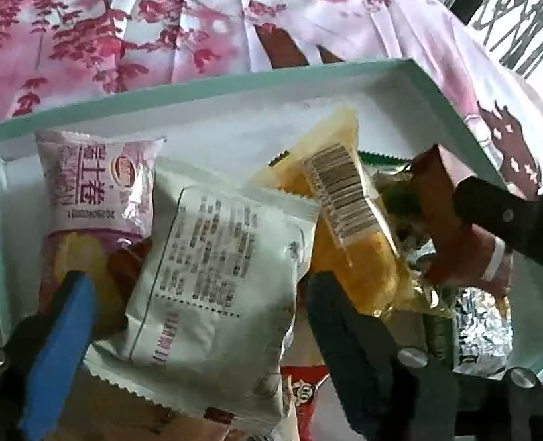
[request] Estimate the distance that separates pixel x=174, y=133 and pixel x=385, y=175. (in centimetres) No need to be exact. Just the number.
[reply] 12
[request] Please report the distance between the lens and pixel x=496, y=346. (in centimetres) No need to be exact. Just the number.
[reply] 19
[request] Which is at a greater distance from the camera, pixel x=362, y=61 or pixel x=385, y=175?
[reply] pixel x=362, y=61
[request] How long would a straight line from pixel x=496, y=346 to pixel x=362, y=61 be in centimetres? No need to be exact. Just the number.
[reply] 20
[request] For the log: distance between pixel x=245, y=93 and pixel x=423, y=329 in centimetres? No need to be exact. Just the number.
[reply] 17
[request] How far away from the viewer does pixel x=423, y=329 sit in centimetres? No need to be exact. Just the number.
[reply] 21
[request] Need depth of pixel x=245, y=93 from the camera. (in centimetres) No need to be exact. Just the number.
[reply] 23
